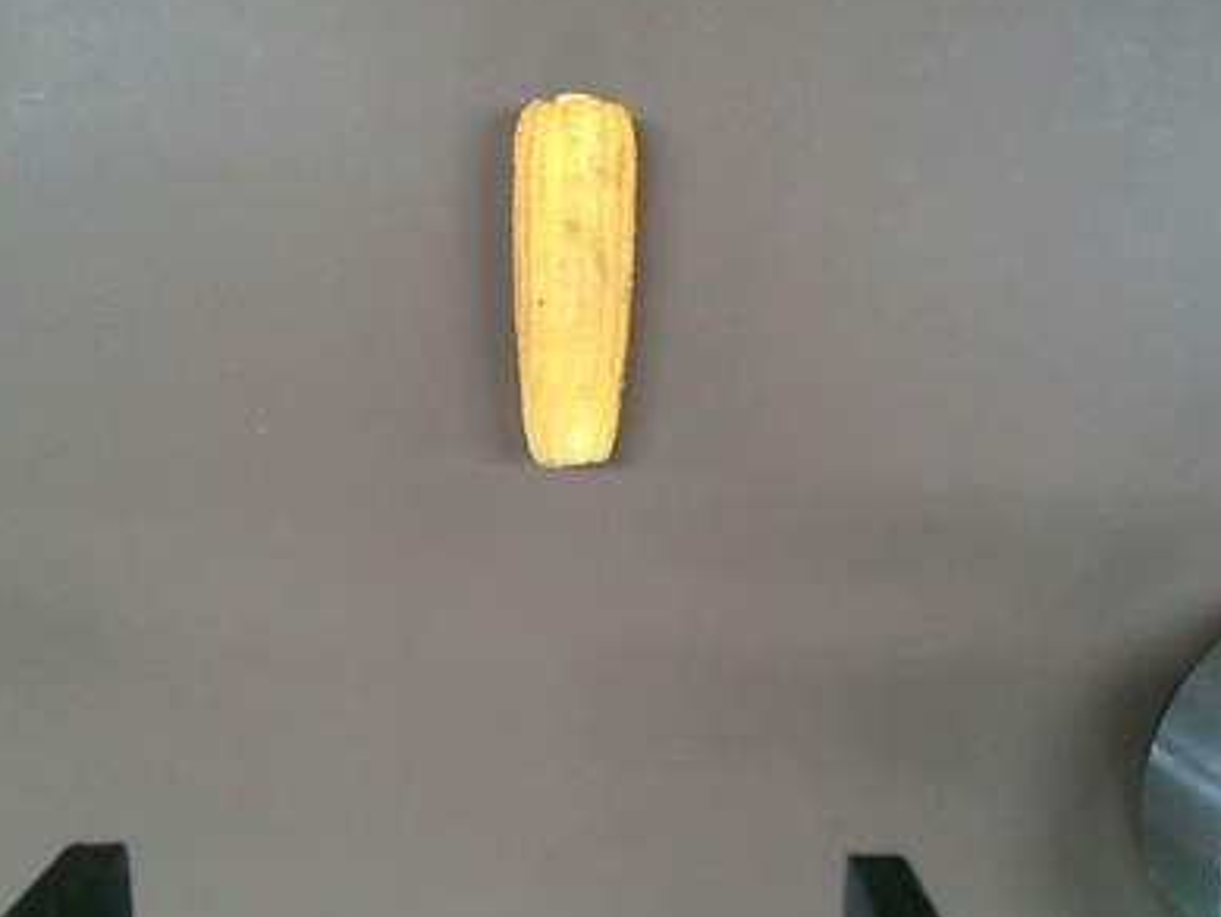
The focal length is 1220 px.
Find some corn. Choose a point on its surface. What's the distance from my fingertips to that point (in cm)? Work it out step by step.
Where the fingertips would meet: at (499, 880), depth ≈ 16.4 cm
Corn: at (575, 142), depth ≈ 49.1 cm
Forward = object depth − fingertip depth = 49.1 − 16.4 = 32.7 cm
Right of the fingertips ≈ 0.9 cm
Down from the fingertips ≈ -17.9 cm
Distance = √(forward² + right² + down²) = √(32.7² + 0.9² + (-17.9)²) = 37.3 cm
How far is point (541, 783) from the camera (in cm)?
58.4
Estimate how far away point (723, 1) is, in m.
0.522
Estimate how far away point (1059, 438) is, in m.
0.560
